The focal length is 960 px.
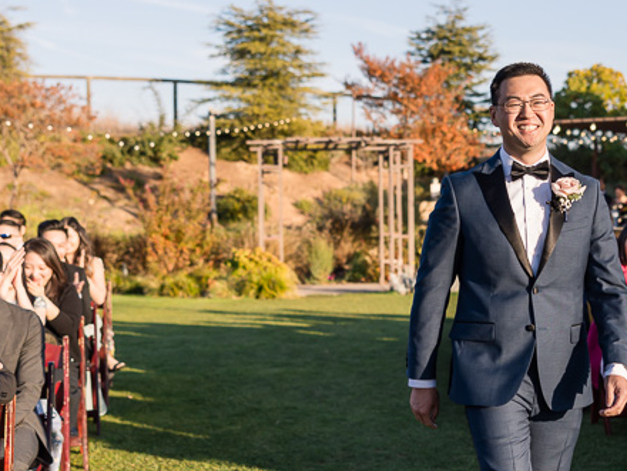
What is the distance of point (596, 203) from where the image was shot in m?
3.21

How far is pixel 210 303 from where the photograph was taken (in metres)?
18.5

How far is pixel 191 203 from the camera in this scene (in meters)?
22.3

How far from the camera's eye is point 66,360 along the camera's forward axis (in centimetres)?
547

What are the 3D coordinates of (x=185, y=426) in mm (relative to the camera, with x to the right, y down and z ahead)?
(-1000, 1522, 7813)

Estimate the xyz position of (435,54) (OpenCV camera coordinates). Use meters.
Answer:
(4.48, -6.58, 34.90)

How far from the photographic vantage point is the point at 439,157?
92.5ft

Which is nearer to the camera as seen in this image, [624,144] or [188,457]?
[188,457]

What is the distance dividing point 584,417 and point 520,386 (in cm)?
498

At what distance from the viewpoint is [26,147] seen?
2658 cm

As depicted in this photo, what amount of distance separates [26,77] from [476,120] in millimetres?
14861

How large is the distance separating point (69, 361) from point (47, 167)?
71.8 feet

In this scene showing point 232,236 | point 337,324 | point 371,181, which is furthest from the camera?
point 371,181

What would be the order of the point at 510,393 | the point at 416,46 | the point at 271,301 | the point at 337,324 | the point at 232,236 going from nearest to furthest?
the point at 510,393 → the point at 337,324 → the point at 271,301 → the point at 232,236 → the point at 416,46

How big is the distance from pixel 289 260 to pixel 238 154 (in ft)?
27.7

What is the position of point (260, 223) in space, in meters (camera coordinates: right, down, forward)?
(-1.14, -0.26, 21.51)

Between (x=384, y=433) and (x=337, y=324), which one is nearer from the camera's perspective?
(x=384, y=433)

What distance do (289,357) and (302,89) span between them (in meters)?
21.3

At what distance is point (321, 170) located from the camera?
3045 cm

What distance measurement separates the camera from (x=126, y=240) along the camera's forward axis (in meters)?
23.2

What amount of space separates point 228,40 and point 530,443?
98.0 ft

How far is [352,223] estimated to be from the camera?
24.1 meters

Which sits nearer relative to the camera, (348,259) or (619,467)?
(619,467)
